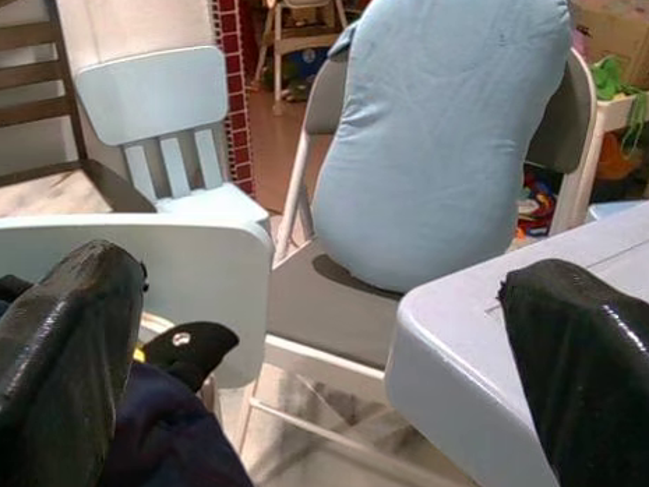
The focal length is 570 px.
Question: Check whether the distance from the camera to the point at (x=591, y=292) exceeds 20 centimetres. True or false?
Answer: false

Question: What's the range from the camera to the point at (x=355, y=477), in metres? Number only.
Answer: 1.02

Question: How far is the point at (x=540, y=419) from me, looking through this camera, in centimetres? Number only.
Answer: 9

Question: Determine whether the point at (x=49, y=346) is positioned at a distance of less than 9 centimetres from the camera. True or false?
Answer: true

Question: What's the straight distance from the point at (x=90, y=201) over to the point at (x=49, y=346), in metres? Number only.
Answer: 1.11

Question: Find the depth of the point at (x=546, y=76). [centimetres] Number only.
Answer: 76

